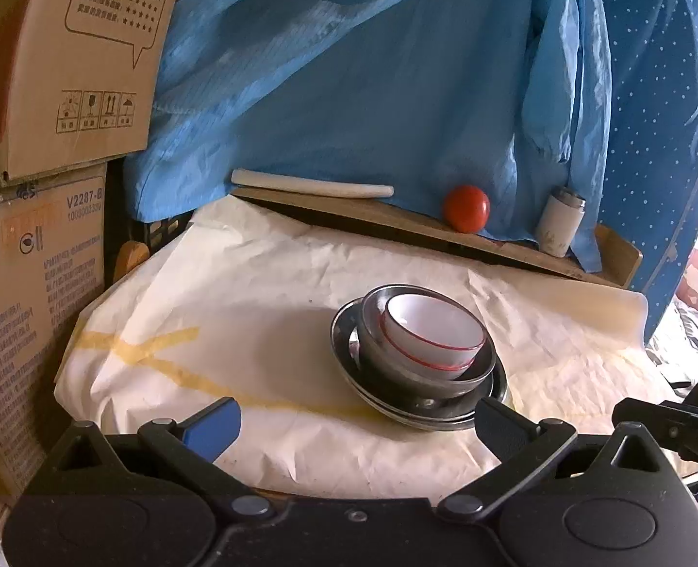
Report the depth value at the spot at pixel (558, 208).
~50.0 cm
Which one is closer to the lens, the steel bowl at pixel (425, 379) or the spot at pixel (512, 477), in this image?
the spot at pixel (512, 477)
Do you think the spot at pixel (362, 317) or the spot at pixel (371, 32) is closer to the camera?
the spot at pixel (362, 317)
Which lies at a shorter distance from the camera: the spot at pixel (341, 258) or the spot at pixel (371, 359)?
the spot at pixel (371, 359)
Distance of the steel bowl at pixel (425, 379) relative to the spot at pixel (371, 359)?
~4.6 cm
